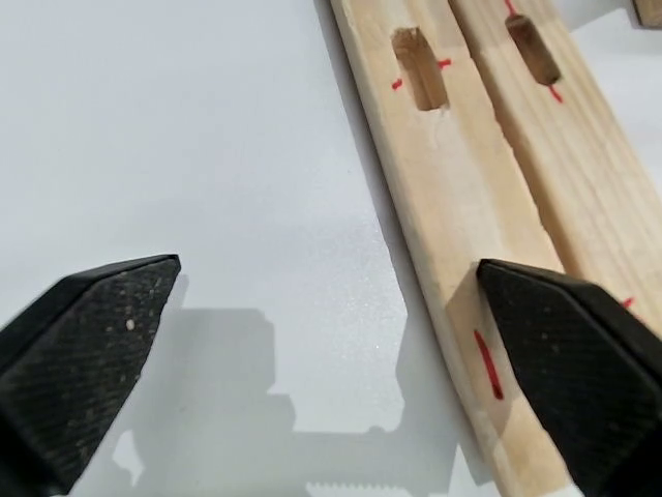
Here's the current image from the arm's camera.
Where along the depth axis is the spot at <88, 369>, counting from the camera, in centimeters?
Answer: 6.2 centimeters
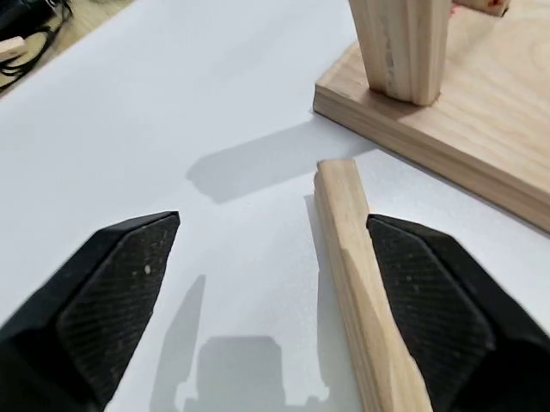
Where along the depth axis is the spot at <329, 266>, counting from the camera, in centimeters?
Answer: 15.0 centimeters
